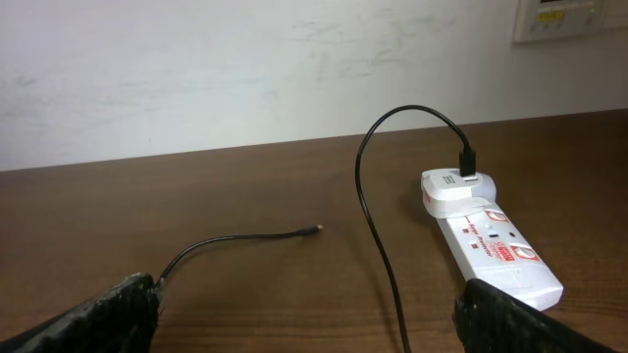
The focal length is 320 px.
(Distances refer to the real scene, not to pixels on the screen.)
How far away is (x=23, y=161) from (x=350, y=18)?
725mm

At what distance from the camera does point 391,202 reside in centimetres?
41.7

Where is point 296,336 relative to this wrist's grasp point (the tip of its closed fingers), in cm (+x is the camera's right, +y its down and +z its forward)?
(-1.2, 10.1, 17.3)

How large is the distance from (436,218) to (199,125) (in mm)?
467

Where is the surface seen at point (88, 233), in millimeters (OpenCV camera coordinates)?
(-309, 81, 438)

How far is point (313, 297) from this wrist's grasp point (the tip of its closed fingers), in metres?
0.221

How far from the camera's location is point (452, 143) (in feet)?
1.780

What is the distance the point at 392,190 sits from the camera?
440mm

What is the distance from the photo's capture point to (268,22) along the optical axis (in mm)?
530

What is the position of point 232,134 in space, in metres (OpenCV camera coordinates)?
(-0.155, -0.080, 0.626)

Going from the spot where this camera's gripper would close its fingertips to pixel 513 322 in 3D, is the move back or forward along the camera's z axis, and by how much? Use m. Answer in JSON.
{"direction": "back", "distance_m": 0.024}

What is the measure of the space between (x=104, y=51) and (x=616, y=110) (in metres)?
0.926

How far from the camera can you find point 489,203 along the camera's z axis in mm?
332

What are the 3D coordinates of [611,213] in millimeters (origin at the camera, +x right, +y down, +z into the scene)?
(333, 42, 349)

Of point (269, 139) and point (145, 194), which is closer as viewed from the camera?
point (145, 194)

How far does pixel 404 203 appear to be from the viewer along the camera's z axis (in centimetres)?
41.2

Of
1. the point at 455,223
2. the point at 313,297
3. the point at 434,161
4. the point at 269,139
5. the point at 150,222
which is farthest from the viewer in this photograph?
the point at 269,139

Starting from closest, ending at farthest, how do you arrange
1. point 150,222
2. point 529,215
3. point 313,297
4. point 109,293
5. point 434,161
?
point 109,293
point 313,297
point 529,215
point 150,222
point 434,161

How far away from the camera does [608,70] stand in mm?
546

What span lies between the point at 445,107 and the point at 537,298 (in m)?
0.410

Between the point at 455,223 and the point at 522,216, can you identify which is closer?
the point at 455,223

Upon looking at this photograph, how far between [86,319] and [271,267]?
283mm

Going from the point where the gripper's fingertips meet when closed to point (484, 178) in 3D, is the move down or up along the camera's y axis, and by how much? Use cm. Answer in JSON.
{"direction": "up", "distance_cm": 3.1}

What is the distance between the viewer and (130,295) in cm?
8.1

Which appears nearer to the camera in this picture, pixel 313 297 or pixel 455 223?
pixel 313 297

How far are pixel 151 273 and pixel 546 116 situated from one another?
69.6 cm

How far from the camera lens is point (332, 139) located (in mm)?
616
